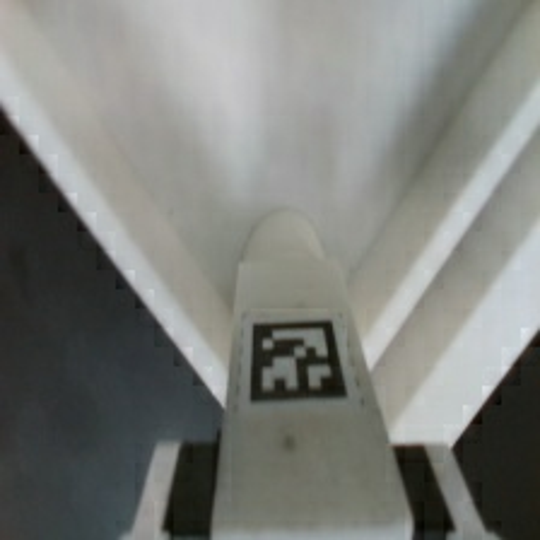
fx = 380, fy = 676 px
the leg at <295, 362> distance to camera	77 millimetres
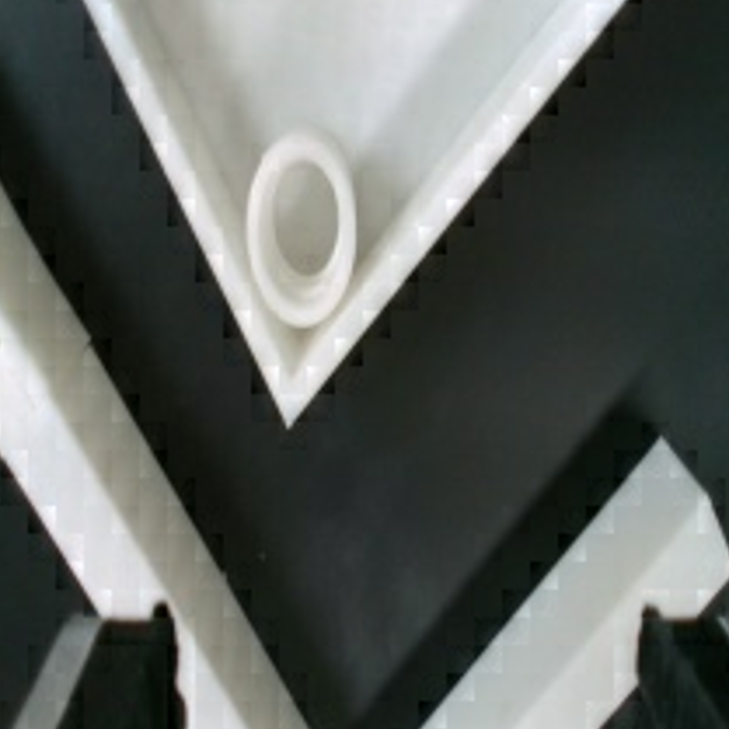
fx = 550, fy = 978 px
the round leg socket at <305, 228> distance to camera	187 millimetres
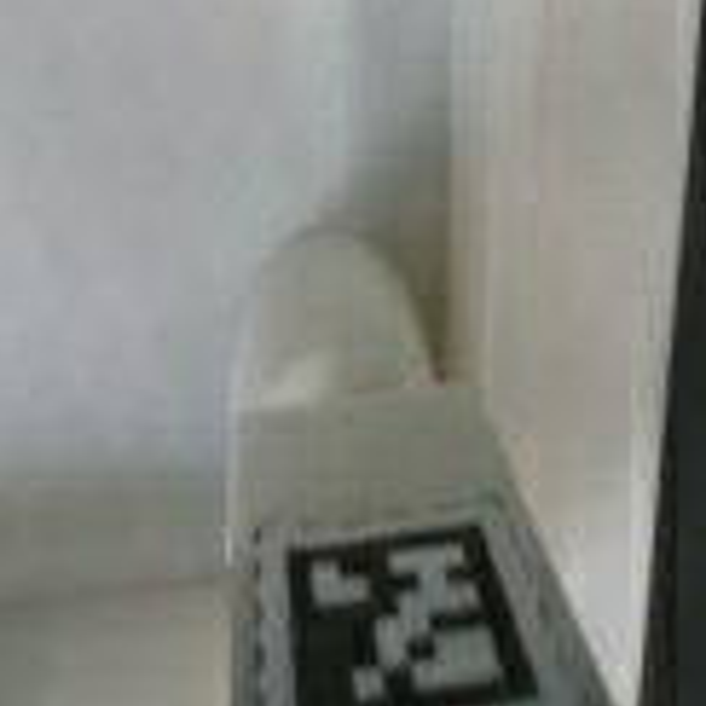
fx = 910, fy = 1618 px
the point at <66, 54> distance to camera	135 millimetres
